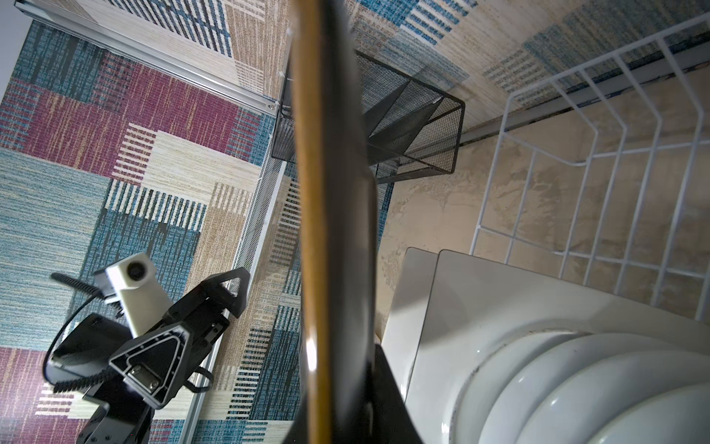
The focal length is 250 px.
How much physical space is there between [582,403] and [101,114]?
3.024 ft

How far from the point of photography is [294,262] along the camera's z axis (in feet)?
2.515

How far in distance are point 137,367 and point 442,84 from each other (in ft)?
1.830

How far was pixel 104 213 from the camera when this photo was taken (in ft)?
1.970

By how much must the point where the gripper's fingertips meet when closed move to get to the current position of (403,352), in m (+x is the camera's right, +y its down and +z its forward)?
(0.051, 0.068, 0.142)

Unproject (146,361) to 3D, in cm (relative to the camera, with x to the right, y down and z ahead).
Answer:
(-19.3, 12.6, 23.5)

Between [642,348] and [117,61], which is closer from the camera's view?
[642,348]

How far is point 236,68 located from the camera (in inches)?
23.05

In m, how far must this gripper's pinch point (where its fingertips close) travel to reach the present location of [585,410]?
0.156

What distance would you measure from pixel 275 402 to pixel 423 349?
75.9 cm

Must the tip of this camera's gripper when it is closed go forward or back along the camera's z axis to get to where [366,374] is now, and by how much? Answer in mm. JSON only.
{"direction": "back", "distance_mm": 25}

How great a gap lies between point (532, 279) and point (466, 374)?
3.30 inches

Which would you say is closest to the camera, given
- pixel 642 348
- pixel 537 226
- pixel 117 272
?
pixel 642 348

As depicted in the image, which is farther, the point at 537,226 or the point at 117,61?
the point at 117,61

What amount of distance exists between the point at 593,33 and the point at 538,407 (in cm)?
38.5

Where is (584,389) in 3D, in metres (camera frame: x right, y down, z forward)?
(0.140, 0.095, 0.149)

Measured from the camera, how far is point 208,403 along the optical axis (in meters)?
0.689

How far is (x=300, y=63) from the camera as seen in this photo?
0.175 feet

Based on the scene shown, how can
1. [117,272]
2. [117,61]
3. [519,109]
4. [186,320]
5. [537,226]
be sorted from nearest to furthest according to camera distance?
[117,272], [186,320], [537,226], [519,109], [117,61]

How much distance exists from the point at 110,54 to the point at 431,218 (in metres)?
0.848

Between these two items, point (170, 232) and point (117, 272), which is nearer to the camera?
point (117, 272)

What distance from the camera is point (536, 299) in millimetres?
186

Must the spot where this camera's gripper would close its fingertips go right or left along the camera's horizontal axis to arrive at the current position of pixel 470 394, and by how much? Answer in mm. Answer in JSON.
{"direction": "right", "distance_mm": 87}

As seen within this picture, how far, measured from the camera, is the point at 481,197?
46.2 centimetres

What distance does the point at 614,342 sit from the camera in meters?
0.167

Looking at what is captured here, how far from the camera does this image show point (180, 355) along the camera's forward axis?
0.236 m

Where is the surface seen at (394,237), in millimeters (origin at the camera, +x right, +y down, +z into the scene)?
(123, 49, 709)
